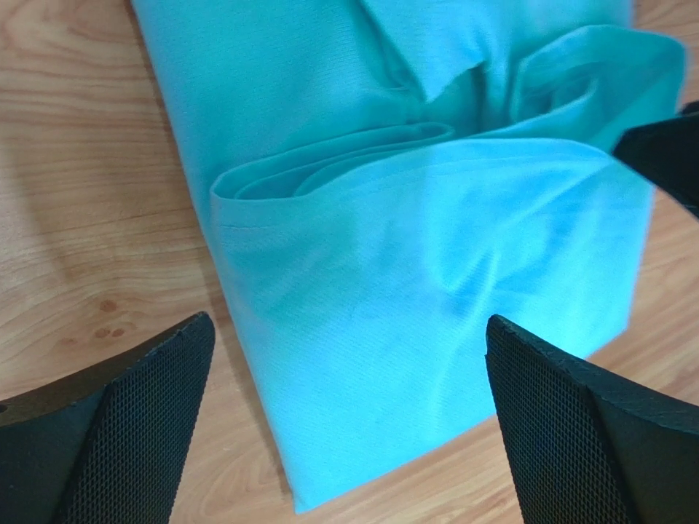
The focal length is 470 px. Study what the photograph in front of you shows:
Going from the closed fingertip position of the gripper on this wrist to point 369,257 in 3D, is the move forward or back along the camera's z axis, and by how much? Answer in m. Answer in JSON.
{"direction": "forward", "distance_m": 0.041}

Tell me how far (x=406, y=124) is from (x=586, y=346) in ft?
0.594

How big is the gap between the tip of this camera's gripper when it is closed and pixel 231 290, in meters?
0.046

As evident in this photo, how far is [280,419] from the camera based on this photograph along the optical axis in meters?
0.198

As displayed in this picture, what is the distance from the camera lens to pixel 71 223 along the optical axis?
16.2 centimetres

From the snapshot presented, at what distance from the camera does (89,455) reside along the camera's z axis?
79 mm

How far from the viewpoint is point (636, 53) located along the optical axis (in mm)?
228

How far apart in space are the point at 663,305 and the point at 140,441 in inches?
14.86

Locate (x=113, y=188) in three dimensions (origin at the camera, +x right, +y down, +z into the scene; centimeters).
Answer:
(-8.3, -2.6, 16.5)

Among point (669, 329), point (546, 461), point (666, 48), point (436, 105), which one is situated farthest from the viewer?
point (669, 329)

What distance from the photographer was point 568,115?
219mm

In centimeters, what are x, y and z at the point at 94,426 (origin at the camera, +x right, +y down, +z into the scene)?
(-4.3, 2.8, 8.0)

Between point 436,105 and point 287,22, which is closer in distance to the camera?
point 287,22

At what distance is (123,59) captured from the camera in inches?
6.15

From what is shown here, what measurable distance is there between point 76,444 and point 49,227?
0.363ft

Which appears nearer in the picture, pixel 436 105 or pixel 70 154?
pixel 70 154

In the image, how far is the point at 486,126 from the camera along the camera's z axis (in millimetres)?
220

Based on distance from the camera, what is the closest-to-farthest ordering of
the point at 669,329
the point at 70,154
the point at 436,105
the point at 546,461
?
the point at 546,461
the point at 70,154
the point at 436,105
the point at 669,329

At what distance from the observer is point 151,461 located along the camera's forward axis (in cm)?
10.3

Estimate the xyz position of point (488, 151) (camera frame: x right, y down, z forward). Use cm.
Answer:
(5.7, -4.6, 19.4)

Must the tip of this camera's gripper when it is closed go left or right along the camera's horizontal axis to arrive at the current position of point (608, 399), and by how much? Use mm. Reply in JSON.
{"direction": "right", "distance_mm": 46}

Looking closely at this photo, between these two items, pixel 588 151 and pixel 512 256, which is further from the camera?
pixel 512 256

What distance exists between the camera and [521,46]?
21.2 centimetres

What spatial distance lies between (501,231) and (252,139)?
123mm

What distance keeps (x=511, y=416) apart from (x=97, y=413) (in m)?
0.097

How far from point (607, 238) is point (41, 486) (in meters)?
0.270

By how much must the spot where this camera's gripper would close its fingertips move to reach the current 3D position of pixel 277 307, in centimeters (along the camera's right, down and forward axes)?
(-2.6, -0.4, 2.6)
